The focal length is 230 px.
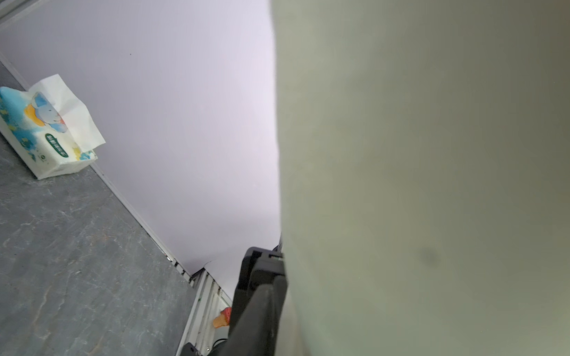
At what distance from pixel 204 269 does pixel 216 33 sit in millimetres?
620

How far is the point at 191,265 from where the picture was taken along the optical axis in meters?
0.702

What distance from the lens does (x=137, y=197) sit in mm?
616

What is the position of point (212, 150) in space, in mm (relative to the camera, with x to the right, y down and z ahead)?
(-194, -73, 650)

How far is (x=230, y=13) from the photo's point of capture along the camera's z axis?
1.857ft

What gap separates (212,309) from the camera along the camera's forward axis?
0.680m

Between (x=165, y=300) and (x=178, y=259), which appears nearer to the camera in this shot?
(x=165, y=300)

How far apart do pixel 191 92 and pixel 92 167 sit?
26.9cm

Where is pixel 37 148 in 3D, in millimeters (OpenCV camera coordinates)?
(-409, -48, 416)

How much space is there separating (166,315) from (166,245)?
6.79 inches

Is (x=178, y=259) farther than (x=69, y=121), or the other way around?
(x=178, y=259)

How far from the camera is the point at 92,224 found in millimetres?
486

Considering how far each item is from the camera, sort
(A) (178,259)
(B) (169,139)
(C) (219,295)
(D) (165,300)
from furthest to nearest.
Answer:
(C) (219,295)
(A) (178,259)
(B) (169,139)
(D) (165,300)

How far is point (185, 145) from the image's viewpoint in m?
0.636

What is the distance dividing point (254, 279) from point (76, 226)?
0.458 m

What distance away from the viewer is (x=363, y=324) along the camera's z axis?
4.18 inches

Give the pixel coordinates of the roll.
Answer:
(450, 139)

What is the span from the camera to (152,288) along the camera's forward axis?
1.750 feet
